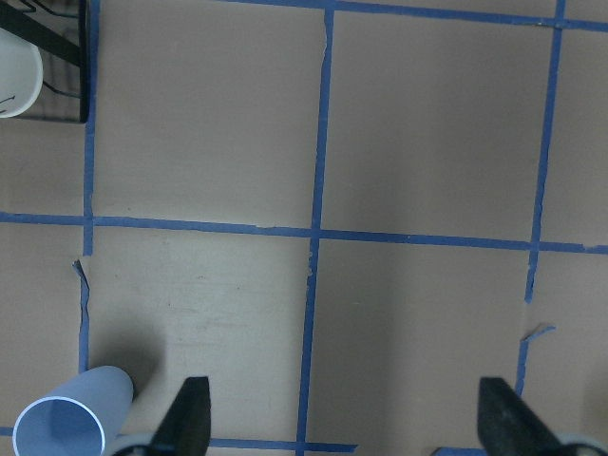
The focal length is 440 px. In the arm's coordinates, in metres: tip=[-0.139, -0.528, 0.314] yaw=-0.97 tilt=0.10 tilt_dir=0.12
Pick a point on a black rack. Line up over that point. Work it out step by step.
Black rack: pixel (83, 75)
Where the gripper would land: (307, 274)
Offset right in the picture ≈ -0.226 m
Offset up in the picture ≈ 0.211 m
Picture right, in the arm's axes = (cos(yaw), sin(yaw)) = (cos(-0.97), sin(-0.97)) = (0.565, -0.825)
Picture up, in the arm's axes = (-sin(yaw), cos(yaw)) = (0.825, 0.565)
Move = offset right · picture right + offset up · picture up = -0.226 · (0.565, -0.825) + 0.211 · (0.825, 0.565) = (0.046, 0.306) m
Goal = tip + move = (-0.139, -0.528) + (0.046, 0.306) = (-0.093, -0.222) m
Length of the move = √(0.046² + 0.306²) = 0.309 m
Lined up to begin with (within 0.02 m)? 0.309 ≥ 0.02, so no
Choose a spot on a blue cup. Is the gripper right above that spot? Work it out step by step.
Blue cup: pixel (71, 422)
Where the gripper would land: (307, 274)
Offset right in the picture ≈ -0.242 m
Offset up in the picture ≈ -0.141 m
Picture right, in the arm's axes = (cos(yaw), sin(yaw)) = (cos(-0.97), sin(-0.97)) = (0.565, -0.825)
Picture up, in the arm's axes = (-sin(yaw), cos(yaw)) = (0.825, 0.565)
Move = offset right · picture right + offset up · picture up = -0.242 · (0.565, -0.825) + (-0.141) · (0.825, 0.565) = (-0.253, 0.120) m
Goal = tip + move = (-0.139, -0.528) + (-0.253, 0.120) = (-0.392, -0.408) m
Length of the move = √((-0.253)² + 0.120²) = 0.280 m
Lined up (within 0.02 m)? 0.280 ≥ 0.02, so no
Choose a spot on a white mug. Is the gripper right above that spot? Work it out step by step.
White mug: pixel (18, 71)
Where the gripper would land: (307, 274)
Offset right in the picture ≈ -0.240 m
Offset up in the picture ≈ 0.188 m
Picture right, in the arm's axes = (cos(yaw), sin(yaw)) = (cos(-0.97), sin(-0.97)) = (0.565, -0.825)
Picture up, in the arm's axes = (-sin(yaw), cos(yaw)) = (0.825, 0.565)
Move = offset right · picture right + offset up · picture up = -0.240 · (0.565, -0.825) + 0.188 · (0.825, 0.565) = (0.020, 0.304) m
Goal = tip + move = (-0.139, -0.528) + (0.020, 0.304) = (-0.119, -0.224) m
Length of the move = √(0.020² + 0.304²) = 0.305 m
Lined up (within 0.02 m)? 0.305 ≥ 0.02, so no
